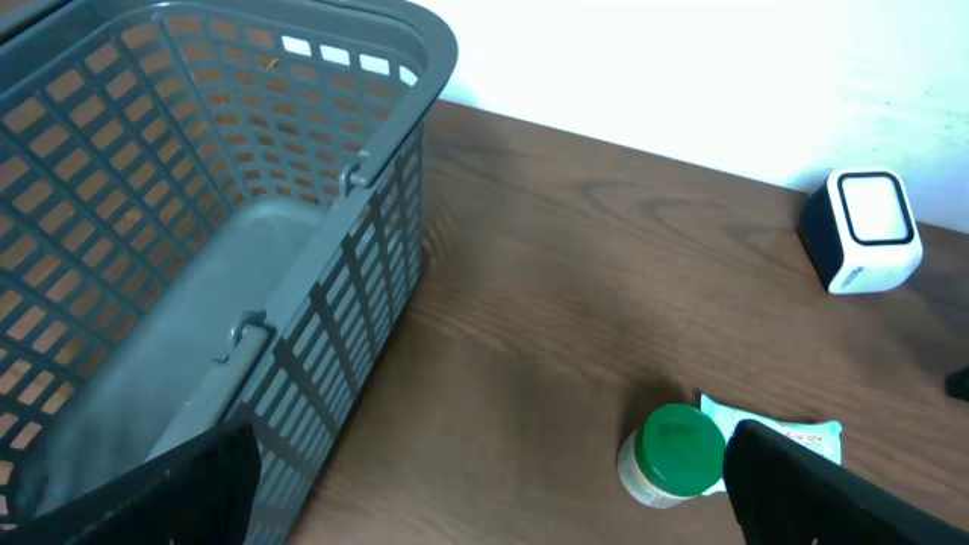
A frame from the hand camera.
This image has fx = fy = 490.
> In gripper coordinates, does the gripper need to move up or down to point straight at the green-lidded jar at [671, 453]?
down
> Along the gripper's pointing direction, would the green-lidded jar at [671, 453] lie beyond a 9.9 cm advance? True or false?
true
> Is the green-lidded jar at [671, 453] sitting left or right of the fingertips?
right
